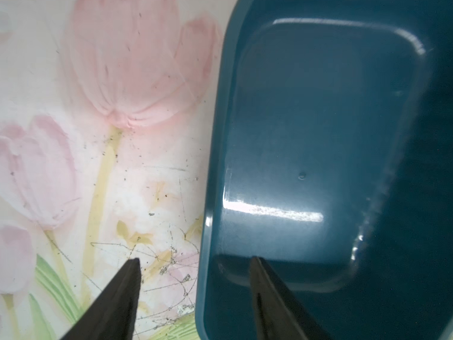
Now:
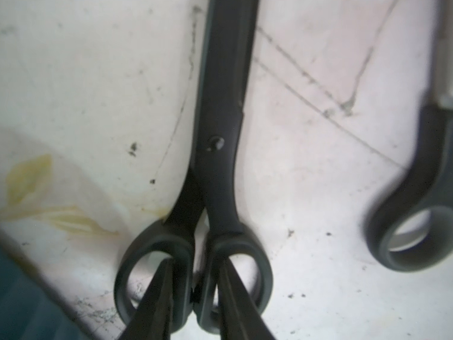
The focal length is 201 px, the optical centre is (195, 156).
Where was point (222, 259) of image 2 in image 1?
moved
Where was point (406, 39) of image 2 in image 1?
out of view
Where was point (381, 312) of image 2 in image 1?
out of view
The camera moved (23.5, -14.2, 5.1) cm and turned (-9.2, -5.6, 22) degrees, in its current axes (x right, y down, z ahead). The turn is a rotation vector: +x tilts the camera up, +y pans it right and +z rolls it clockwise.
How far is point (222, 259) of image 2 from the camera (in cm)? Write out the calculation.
Match in image 1: it moved, so can't triangulate
Depth: about 7.8 cm
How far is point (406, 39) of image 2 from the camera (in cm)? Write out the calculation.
Match in image 1: out of view, so can't triangulate
Depth: about 5.3 cm
